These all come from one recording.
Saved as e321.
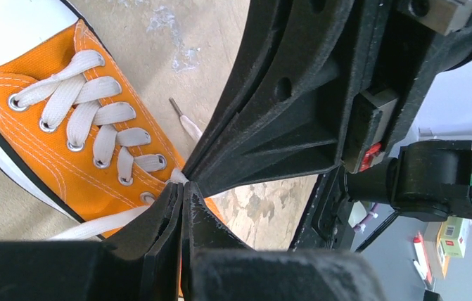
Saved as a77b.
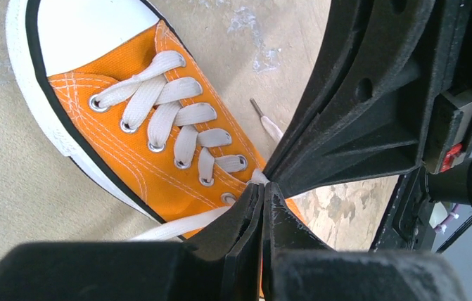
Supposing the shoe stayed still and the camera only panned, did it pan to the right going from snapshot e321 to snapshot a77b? No
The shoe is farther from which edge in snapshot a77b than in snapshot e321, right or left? Left
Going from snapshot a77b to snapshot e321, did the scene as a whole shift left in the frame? Yes
